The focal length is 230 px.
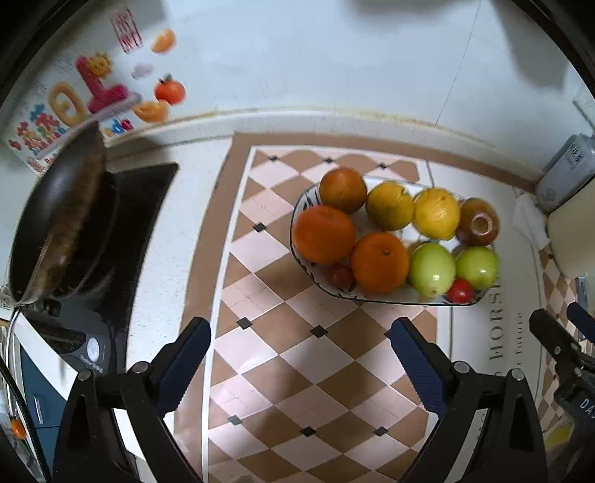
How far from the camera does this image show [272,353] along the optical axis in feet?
0.745

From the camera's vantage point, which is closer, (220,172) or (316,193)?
(316,193)

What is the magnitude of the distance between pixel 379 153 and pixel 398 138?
0.054m

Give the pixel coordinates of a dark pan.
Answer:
(58, 224)

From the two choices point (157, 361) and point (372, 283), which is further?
point (372, 283)

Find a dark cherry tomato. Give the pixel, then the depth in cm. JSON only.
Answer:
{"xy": [341, 275], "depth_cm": 22.4}

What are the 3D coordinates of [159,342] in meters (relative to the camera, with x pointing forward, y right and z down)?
(0.234, -0.178, 0.127)

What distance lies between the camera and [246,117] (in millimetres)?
333

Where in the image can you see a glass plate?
[391,300]

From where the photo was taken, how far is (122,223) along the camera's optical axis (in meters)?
0.307

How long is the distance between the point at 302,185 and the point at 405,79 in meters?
0.226

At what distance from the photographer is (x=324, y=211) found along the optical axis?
8.87 inches

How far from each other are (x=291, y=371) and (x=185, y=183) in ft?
1.029

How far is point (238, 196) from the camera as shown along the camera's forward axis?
31.1cm

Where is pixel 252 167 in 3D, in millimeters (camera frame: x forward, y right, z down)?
(332, -69, -113)

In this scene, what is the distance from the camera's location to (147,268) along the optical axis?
10.86 inches

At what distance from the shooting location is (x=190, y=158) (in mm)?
355

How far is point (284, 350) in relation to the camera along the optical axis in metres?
0.227

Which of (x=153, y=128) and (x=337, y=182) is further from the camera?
(x=153, y=128)

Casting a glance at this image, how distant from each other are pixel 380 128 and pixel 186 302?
0.384 meters
